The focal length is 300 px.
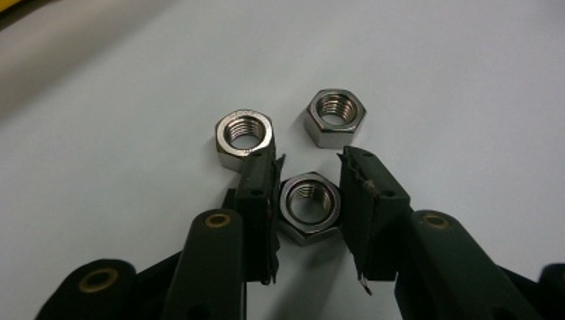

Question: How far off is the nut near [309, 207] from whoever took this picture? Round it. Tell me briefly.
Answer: The nut near [309, 207] sits 10 cm from the camera.

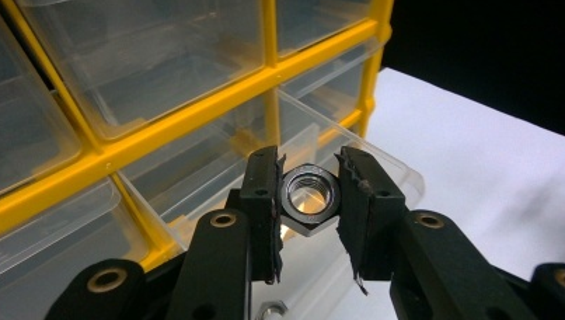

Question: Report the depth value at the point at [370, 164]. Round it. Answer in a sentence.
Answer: In camera coordinates, the point at [370, 164] has a depth of 9 cm.

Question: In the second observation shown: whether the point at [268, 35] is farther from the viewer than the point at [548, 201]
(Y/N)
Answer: N

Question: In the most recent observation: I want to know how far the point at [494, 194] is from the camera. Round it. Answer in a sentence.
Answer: From where the picture was taken, the point at [494, 194] is about 39 cm away.

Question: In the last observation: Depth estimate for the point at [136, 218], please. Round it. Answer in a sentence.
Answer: The range from the camera to the point at [136, 218] is 19 cm.

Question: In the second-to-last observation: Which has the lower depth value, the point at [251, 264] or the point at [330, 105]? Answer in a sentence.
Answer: In the comparison between the point at [251, 264] and the point at [330, 105], the closer to the camera is the point at [251, 264].

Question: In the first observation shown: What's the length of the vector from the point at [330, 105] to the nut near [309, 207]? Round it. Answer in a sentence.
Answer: A straight line from the point at [330, 105] to the nut near [309, 207] would be 4 cm long.

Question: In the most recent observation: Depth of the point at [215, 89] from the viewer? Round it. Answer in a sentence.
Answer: In camera coordinates, the point at [215, 89] has a depth of 19 cm.

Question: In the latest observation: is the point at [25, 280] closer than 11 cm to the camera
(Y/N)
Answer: N

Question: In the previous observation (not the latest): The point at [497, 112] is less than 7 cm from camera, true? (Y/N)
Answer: N

